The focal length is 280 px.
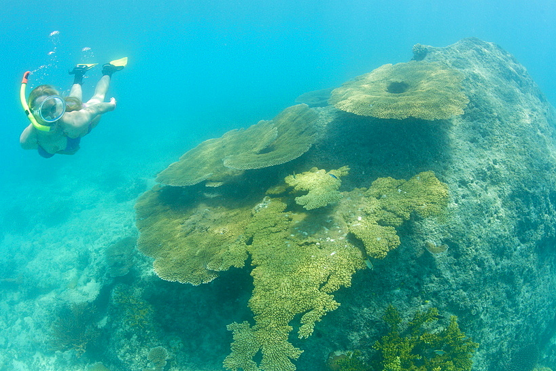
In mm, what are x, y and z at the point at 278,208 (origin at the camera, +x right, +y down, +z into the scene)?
(-4, 425, 5089)

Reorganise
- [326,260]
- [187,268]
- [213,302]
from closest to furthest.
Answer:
1. [326,260]
2. [187,268]
3. [213,302]

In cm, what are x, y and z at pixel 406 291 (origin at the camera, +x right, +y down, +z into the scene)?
(200, 166, 452)

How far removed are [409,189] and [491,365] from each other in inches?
164

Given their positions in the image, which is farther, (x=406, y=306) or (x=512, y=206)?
(x=512, y=206)

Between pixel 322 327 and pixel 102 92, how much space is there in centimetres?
792

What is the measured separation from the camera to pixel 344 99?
6552 mm

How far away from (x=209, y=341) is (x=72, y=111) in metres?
5.74

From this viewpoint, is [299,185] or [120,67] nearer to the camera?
[299,185]

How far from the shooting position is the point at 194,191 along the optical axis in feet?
22.7

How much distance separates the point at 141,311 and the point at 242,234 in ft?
12.6

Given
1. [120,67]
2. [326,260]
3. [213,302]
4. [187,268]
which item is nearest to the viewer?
[326,260]

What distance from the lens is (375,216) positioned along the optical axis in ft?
14.9

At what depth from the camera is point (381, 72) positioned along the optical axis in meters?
8.39

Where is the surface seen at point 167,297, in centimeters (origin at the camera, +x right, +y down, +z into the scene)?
(-255, 259, 633)

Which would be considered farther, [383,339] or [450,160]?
[450,160]

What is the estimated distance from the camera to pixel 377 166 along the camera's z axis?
581cm

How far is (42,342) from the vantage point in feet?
32.0

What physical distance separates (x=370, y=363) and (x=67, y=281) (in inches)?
489

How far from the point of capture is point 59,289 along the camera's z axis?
11100 millimetres

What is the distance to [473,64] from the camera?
953cm

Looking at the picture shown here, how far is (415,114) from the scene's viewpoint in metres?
5.47

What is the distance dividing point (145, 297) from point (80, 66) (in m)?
7.10
